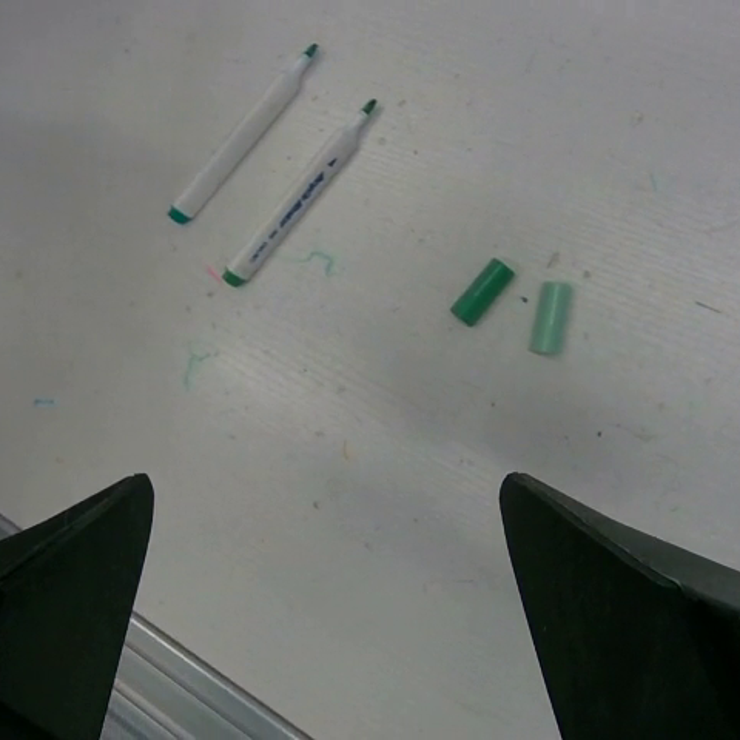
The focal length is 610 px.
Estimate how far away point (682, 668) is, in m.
0.072
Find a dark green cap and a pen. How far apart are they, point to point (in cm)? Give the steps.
Dark green cap: at (495, 278), depth ≈ 26.3 cm
Pen: at (327, 162), depth ≈ 28.5 cm
Difference in the image plane ≈ 9.3 cm
Depth difference = 28.5 - 26.3 = 2.2 cm
Total distance = √(difference in the image plane² + depth difference²) = √(9.3² + 2.2²) = 9.6 cm
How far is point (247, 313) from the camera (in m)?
0.314
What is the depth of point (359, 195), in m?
0.289
